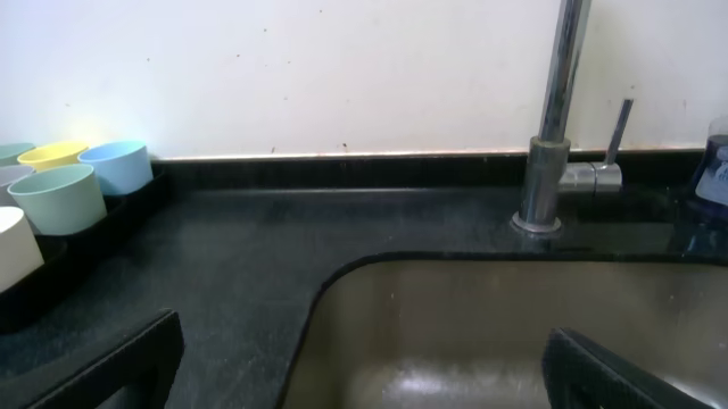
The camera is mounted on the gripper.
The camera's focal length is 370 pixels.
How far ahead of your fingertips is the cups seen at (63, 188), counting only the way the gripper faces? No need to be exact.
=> Close to 25 centimeters.
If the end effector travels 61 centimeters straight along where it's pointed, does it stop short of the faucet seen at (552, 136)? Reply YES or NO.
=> NO
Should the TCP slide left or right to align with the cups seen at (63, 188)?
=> Easy: left.
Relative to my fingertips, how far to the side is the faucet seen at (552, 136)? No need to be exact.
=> Close to 17 centimeters to the right.
